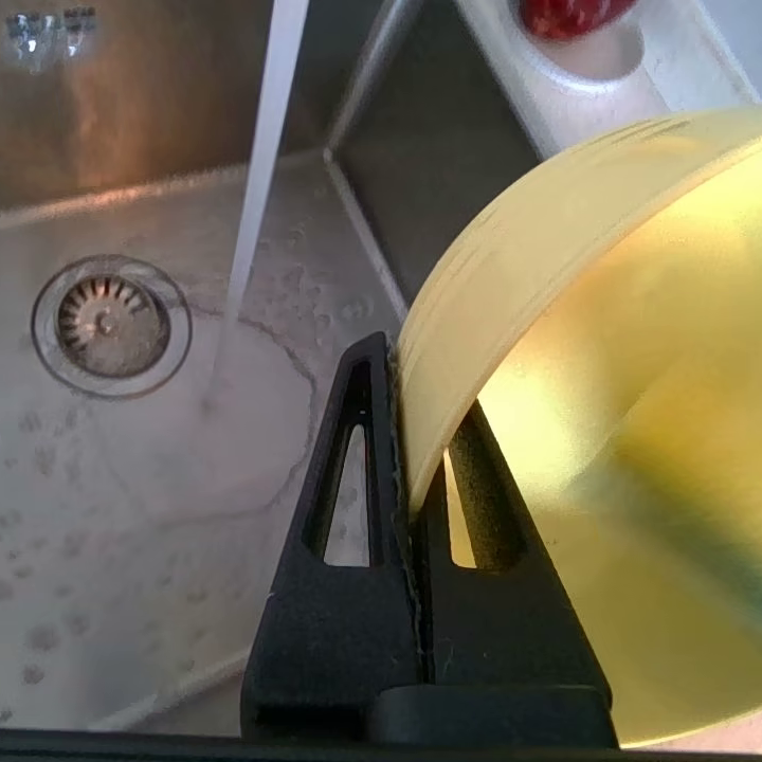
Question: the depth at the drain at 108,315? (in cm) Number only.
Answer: 54.8

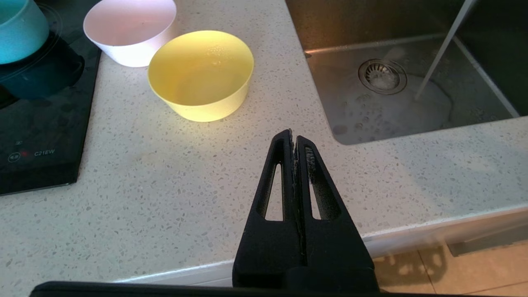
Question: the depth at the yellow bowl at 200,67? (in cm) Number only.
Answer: 35.4

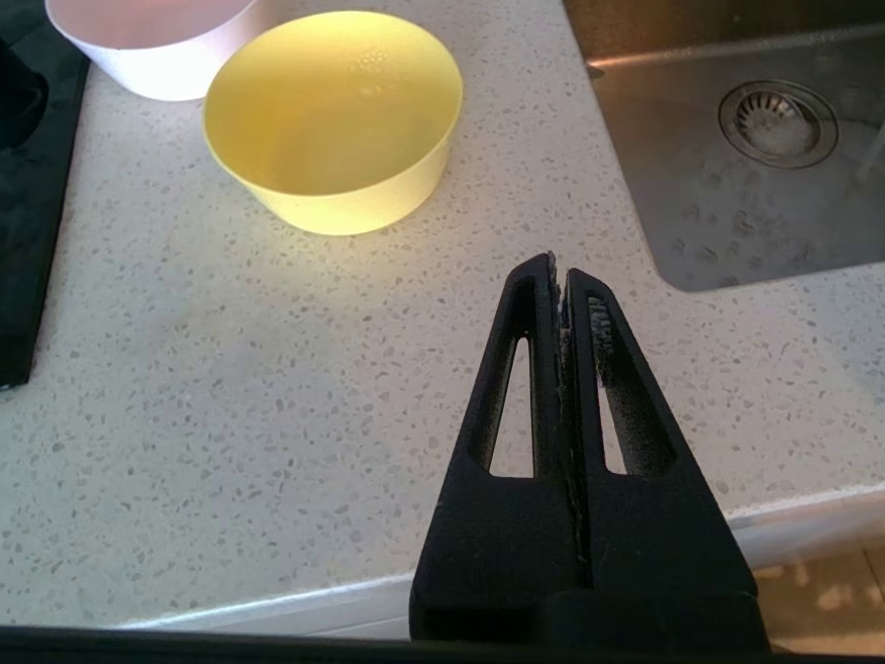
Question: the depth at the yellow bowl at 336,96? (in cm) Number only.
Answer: 35.4

